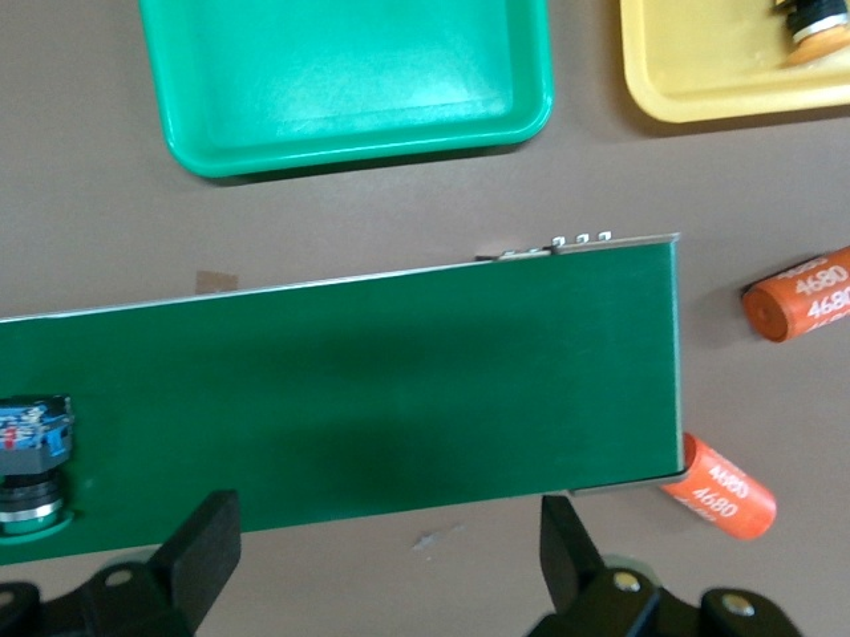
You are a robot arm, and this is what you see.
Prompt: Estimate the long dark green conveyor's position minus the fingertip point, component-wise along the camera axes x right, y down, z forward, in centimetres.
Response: (-1.2, -1.7, 14.7)

